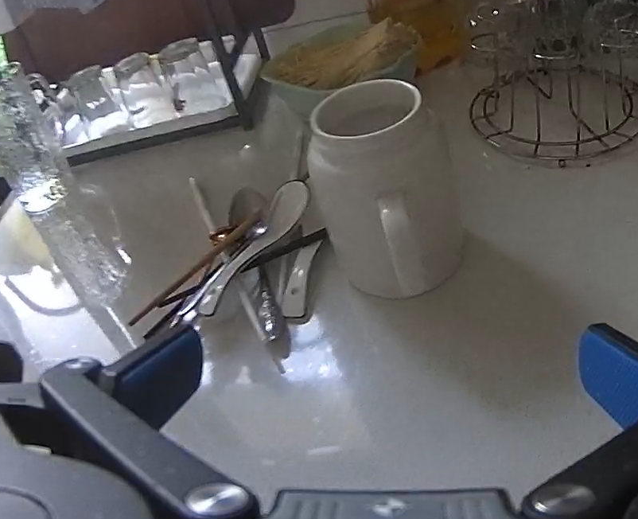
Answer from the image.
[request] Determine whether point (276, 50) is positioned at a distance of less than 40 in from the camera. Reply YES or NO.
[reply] YES
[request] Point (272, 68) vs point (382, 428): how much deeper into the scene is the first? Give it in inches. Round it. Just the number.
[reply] 10
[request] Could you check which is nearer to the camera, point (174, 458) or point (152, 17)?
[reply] point (174, 458)
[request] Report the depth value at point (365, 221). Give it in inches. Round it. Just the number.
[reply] 14
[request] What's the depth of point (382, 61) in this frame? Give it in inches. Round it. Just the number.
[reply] 20
